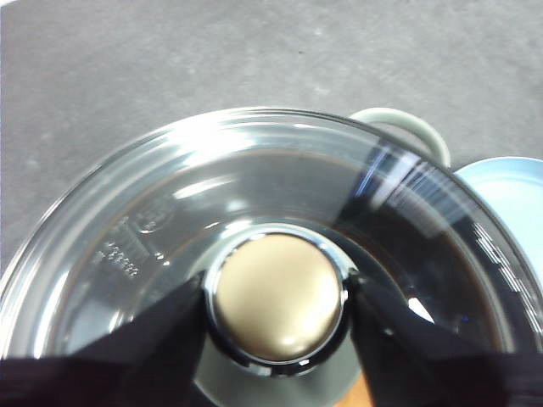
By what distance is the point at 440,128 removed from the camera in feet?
1.288

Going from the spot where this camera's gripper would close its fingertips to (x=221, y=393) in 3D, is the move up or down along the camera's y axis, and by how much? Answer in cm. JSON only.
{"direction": "down", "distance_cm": 3.5}

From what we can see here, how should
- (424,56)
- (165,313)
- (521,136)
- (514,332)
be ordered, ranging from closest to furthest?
(165,313), (514,332), (521,136), (424,56)

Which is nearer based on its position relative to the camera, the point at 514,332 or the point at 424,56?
the point at 514,332

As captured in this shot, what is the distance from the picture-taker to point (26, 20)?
0.453m

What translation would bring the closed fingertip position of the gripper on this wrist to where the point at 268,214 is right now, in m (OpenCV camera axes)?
(-0.006, -0.020, 0.096)

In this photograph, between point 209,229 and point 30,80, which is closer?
point 209,229

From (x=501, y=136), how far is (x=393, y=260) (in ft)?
0.820

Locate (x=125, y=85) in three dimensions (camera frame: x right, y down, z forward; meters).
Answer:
(-0.161, -0.126, 0.410)

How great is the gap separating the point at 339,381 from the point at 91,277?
0.128 meters

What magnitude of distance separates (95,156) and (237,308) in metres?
0.311

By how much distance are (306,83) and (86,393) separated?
1.294ft

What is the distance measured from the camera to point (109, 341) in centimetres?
8.5

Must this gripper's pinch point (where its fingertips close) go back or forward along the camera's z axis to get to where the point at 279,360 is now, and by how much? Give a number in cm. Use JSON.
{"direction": "back", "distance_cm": 2.4}

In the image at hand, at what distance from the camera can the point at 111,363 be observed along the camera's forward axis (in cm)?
7.3

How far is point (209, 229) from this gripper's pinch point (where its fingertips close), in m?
0.100

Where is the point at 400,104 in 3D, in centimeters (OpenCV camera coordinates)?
(12.8, -10.5, 40.6)

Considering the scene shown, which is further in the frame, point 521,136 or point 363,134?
point 521,136

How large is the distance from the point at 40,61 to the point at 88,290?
0.350m

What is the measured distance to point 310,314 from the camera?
4.44 inches

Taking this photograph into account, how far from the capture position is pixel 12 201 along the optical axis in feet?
1.134

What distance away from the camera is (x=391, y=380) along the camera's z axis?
9.6cm

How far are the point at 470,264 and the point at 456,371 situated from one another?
5.74 inches

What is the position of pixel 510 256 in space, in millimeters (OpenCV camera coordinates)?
(113, 25, 188)

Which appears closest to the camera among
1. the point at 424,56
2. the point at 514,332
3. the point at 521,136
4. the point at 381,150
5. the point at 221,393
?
the point at 221,393

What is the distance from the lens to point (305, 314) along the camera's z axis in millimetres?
113

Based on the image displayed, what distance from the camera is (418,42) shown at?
0.449 metres
